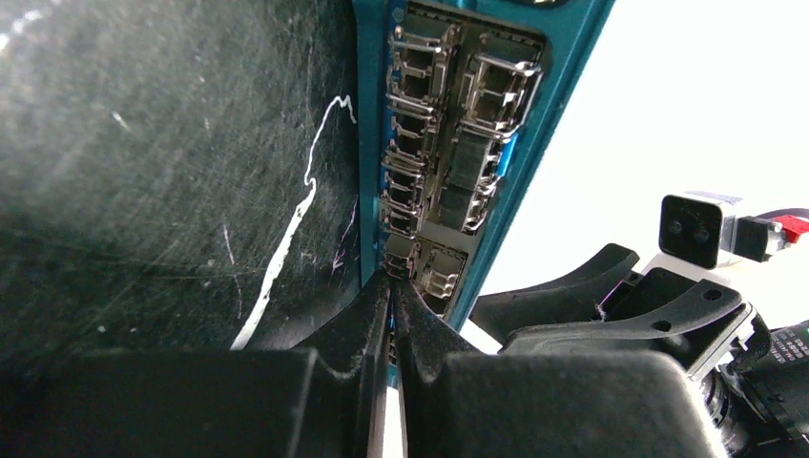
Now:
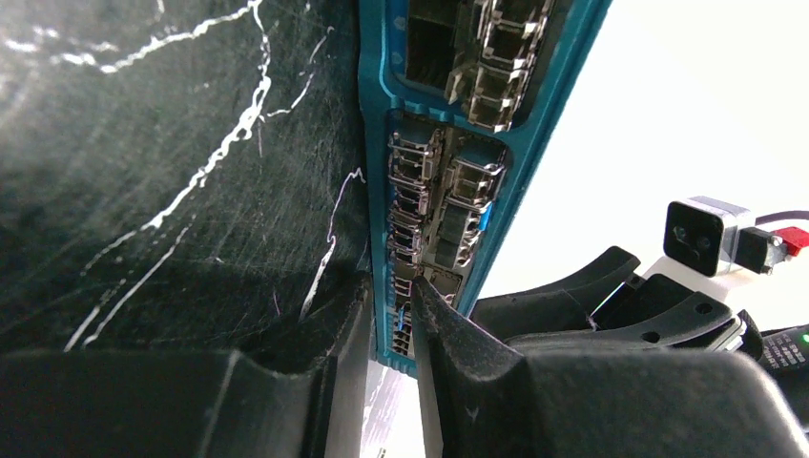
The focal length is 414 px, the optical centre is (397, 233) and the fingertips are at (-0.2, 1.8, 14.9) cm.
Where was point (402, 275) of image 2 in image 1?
[396, 252]
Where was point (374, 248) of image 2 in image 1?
[363, 221]
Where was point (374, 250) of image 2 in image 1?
[363, 224]
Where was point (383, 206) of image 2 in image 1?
[376, 157]
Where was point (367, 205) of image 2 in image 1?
[357, 156]
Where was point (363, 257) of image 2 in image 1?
[349, 228]
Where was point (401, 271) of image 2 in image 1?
[395, 246]
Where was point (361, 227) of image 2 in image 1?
[348, 185]
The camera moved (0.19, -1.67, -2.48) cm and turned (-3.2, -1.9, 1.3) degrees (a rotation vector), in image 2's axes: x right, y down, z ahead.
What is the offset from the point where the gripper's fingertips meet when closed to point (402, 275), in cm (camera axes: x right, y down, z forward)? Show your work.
Same point in image 1: (396, 252)
Lens distortion: small
With the camera's turn undone = (396, 252) rotated by (3.2, 1.9, -1.3) degrees = (410, 229)
Parallax in y = 229 − 275 = -46 px
Pixels from centre = 229 − 233 = -4 px
Depth = (focal length × move down − pixels from centre × move ahead) / parallax = (414 × (-1.67) − (-4) × (-2.48)) / (-46) = (-691.38 − 9.92) / (-46) = -701.3 / (-46) = 15.2 cm
Right of the camera = (x − centre x) × depth / focal length = (402 − 397) × 15.2 / 414 = 0.2 cm
Down from the camera = (y − centre y) × depth / focal length = (275 − 233) × 15.2 / 414 = 1.5 cm
From the fingertips = (right, down, depth) − fingertips = (0.2, 1.5, 15.2) − (-0.2, 1.8, 14.9) = (0.4, -0.3, 0.3) cm
If I closed now, would that point be between the fingertips? yes
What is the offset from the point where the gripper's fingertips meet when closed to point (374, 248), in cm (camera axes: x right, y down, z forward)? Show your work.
Same point in image 1: (363, 221)
Lens distortion: small
With the camera's turn undone = (363, 221) rotated by (3.2, 1.9, -1.3) degrees = (376, 198)
Parallax in y = 198 − 248 = -50 px
Pixels from centre = 198 − 233 = -35 px
Depth = (focal length × move down − pixels from centre × move ahead) / parallax = (414 × (-1.67) − (-35) × (-2.48)) / (-50) = (-691.38 − 86.8) / (-50) = -778.18 / (-50) = 15.6 cm
Right of the camera = (x − centre x) × depth / focal length = (374 − 397) × 15.6 / 414 = -0.9 cm
Down from the camera = (y − centre y) × depth / focal length = (248 − 233) × 15.6 / 414 = 0.6 cm
From the fingertips = (right, down, depth) − fingertips = (-0.9, 0.6, 15.6) − (-0.2, 1.8, 14.9) = (-0.7, -1.2, 0.7) cm
If I closed now, would that point be between the fingertips? maybe
